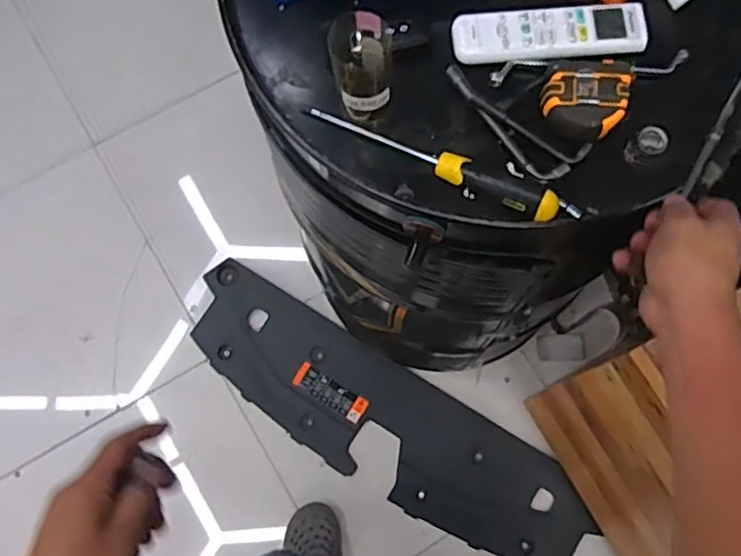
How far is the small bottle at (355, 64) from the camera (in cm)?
54.8
